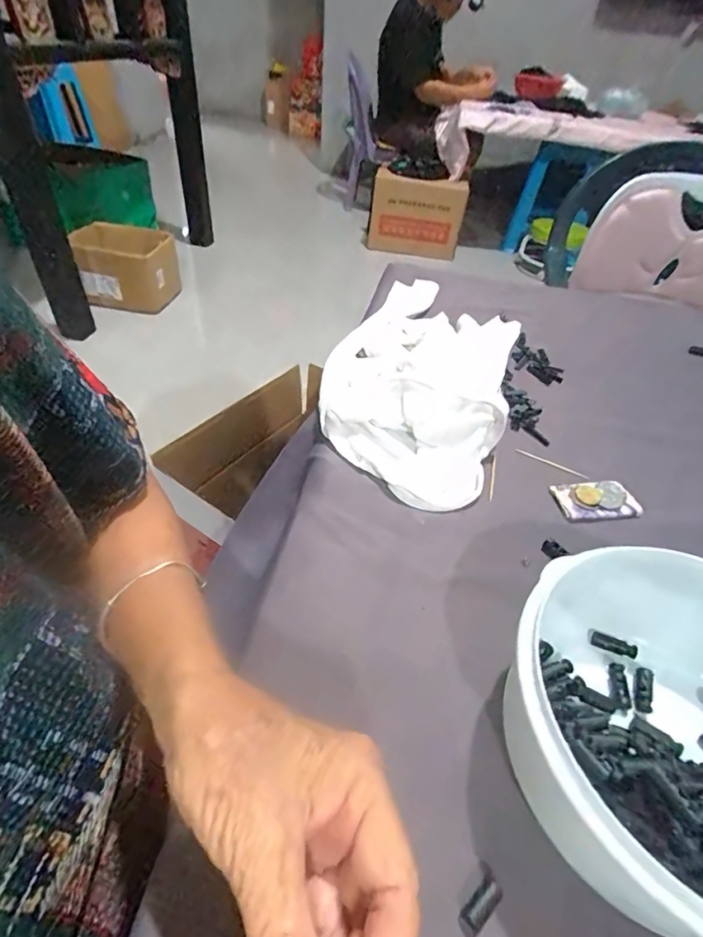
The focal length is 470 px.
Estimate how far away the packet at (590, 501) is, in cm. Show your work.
Opposite edges: (555, 504), (635, 498)
Physical span: about 6.4 cm
Apparent span = sqrt((635 - 555)^2 + (504 - 498)^2) = 80 px
Depth = focal length * physical span / apparent span = 470 * 6.4 / 80 = 37.6 cm
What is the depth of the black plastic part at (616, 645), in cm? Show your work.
Opposite edges: (589, 636), (637, 654)
Physical span: about 3.2 cm
Apparent span = sqrt((637 - 589)^2 + (654 - 636)^2) = 51 px
Depth = focal length * physical span / apparent span = 470 * 3.2 / 51 = 29.5 cm
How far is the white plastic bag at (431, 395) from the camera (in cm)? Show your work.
Opposite edges: (499, 316), (408, 506)
Physical span: about 21.2 cm
Apparent span = sqrt((499 - 408)^2 + (506 - 316)^2) = 211 px
Depth = focal length * physical span / apparent span = 470 * 21.2 / 211 = 47.2 cm
